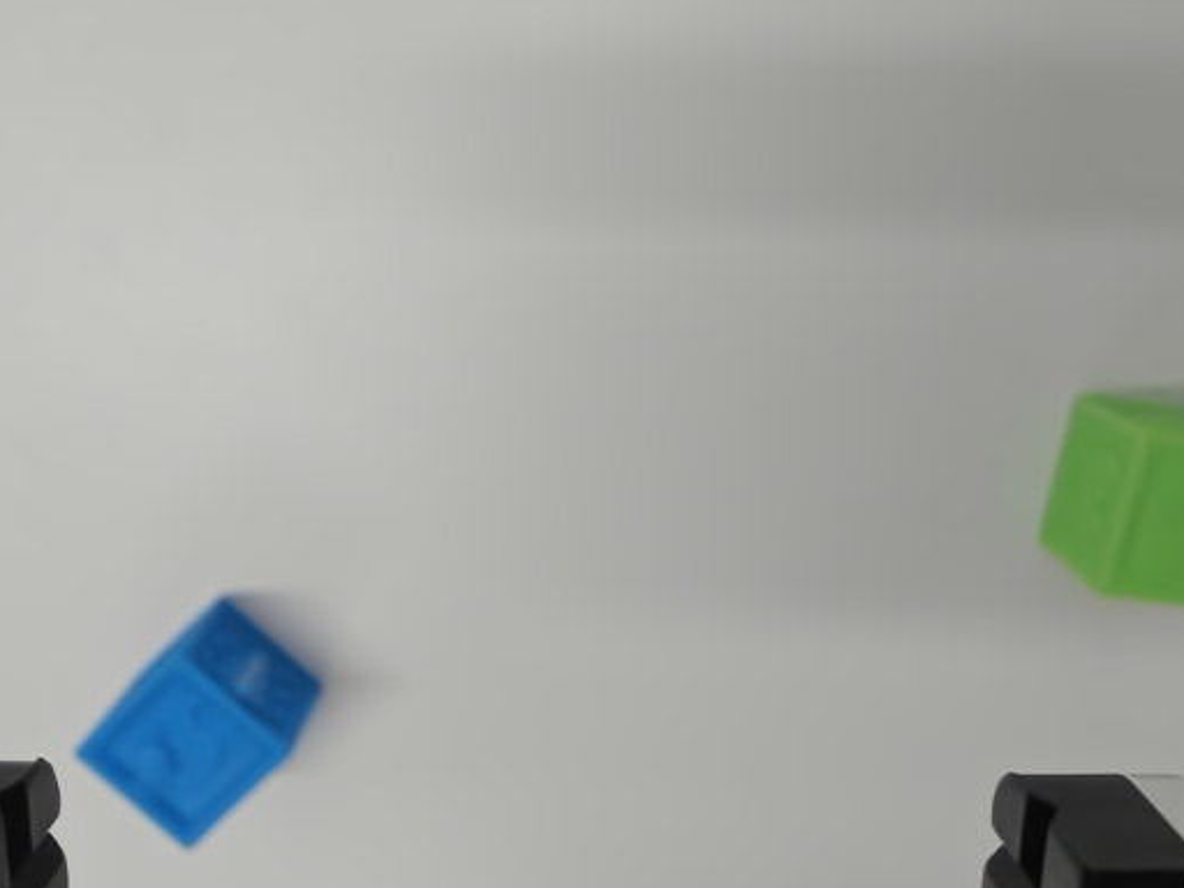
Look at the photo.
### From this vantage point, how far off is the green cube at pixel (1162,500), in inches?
I'd say 14.6 in.

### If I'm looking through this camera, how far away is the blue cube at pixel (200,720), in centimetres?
Close to 40.4 cm.

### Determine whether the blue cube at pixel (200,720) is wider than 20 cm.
No

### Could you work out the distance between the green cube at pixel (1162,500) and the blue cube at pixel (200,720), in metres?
It comes to 0.323 m.

